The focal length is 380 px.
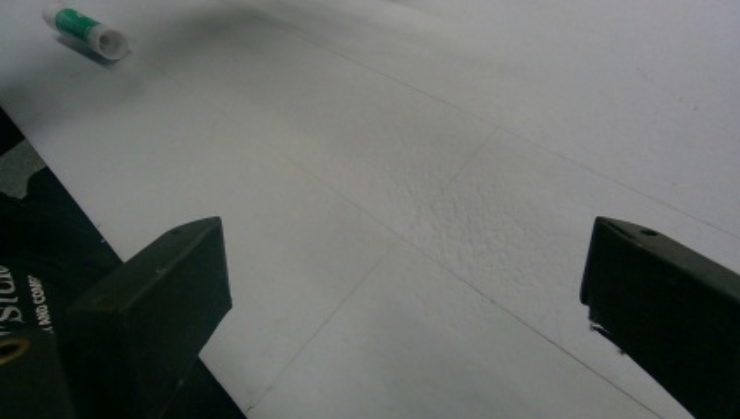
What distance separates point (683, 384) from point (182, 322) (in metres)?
0.10

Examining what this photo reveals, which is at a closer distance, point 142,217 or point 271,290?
point 271,290

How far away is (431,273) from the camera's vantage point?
18.8cm

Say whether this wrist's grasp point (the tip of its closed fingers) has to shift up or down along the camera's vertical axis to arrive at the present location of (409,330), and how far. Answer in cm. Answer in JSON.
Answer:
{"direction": "down", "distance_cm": 5.0}

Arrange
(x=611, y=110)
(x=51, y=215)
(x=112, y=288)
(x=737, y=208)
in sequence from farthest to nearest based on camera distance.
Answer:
(x=51, y=215), (x=611, y=110), (x=737, y=208), (x=112, y=288)

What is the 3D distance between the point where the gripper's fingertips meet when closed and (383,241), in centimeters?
9.0

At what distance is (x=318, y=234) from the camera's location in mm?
209

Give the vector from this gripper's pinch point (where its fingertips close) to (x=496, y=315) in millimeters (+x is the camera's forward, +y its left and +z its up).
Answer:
(61, -49, -42)

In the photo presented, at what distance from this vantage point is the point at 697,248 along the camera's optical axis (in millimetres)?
174

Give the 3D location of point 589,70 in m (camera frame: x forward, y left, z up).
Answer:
(0.241, -0.141, 0.089)

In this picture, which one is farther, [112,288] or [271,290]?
[271,290]

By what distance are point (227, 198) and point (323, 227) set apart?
0.07 m

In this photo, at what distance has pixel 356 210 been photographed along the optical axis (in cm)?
21.4

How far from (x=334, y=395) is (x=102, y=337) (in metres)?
0.13

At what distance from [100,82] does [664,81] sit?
413mm

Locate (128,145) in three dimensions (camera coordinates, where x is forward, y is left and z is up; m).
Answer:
(0.269, 0.172, 0.045)

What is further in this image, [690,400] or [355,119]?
[355,119]

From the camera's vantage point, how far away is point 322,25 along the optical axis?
309mm

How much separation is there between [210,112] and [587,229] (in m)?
0.25

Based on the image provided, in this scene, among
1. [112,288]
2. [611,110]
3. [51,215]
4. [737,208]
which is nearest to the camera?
[112,288]

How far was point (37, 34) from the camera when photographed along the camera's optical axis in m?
0.37

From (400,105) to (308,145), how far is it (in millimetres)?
66

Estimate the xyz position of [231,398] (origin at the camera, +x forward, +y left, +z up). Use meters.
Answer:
(0.172, 0.063, -0.087)

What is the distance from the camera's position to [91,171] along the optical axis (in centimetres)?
26.2

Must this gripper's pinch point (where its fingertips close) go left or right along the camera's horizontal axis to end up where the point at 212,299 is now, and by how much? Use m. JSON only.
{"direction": "left", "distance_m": 0.045}

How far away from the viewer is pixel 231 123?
0.871ft

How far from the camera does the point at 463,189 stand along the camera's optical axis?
0.21 m
